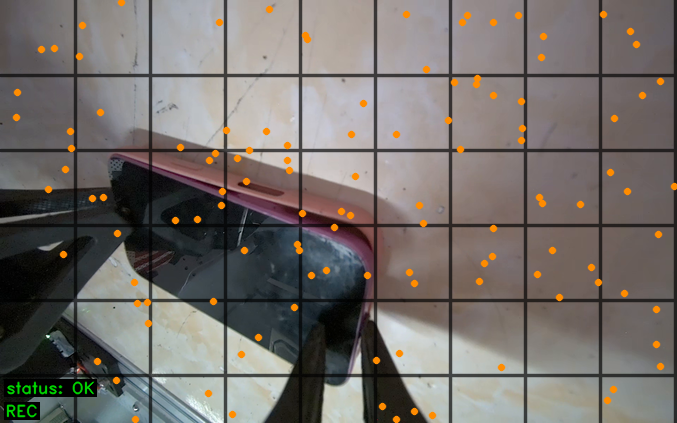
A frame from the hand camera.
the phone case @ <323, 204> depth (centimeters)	9.1
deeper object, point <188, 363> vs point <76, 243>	point <188, 363>
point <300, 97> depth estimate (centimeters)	8.4
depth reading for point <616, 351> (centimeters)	7.4
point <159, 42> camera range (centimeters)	9.9
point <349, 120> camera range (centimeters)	8.0
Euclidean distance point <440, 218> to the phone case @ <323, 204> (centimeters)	4.2
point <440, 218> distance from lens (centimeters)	8.0
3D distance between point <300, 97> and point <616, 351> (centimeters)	12.8
